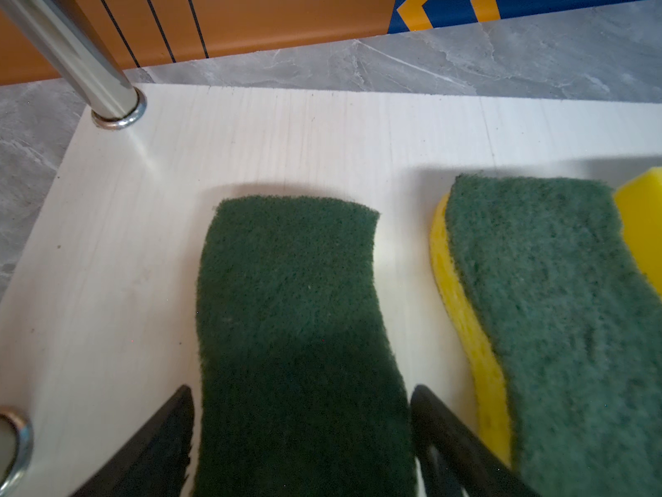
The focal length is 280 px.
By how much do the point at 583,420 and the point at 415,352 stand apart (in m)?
0.05

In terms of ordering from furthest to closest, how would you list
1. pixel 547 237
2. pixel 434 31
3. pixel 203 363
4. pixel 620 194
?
pixel 434 31 → pixel 620 194 → pixel 547 237 → pixel 203 363

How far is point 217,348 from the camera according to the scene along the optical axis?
3.53 inches

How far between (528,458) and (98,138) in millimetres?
227

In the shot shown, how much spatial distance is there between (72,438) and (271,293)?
92mm

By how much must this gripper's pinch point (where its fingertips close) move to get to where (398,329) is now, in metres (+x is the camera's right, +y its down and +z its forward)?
(0.039, -0.018, 0.027)

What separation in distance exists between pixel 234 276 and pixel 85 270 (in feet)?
0.26

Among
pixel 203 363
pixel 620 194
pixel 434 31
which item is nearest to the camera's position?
pixel 203 363

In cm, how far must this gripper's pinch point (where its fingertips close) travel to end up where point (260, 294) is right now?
3.7

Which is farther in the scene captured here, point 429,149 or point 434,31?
point 434,31

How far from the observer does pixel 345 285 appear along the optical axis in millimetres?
104

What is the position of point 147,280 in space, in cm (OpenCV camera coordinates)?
(-8.3, 1.4, 11.8)

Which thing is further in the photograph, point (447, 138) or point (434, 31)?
point (434, 31)

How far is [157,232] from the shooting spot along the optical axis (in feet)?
0.41

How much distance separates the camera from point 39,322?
0.353 feet

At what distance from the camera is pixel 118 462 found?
5.8 cm

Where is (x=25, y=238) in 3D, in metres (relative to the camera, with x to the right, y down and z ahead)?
(-0.227, -0.007, 0.183)

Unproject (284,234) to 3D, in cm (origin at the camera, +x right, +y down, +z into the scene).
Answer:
(-1.9, -0.5, 10.7)

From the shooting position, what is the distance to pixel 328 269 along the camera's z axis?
0.346 feet

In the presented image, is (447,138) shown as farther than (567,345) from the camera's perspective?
Yes

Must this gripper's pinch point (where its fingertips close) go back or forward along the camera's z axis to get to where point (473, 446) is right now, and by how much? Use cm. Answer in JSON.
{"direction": "back", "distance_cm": 2.1}

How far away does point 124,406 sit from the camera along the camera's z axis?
0.10 m

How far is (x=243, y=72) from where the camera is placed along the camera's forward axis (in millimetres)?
256

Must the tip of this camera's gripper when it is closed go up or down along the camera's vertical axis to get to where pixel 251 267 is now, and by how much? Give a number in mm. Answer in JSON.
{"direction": "up", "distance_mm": 43}

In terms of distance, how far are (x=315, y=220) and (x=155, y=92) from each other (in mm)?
133

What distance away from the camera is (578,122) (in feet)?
0.57

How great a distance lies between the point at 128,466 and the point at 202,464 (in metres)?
0.03
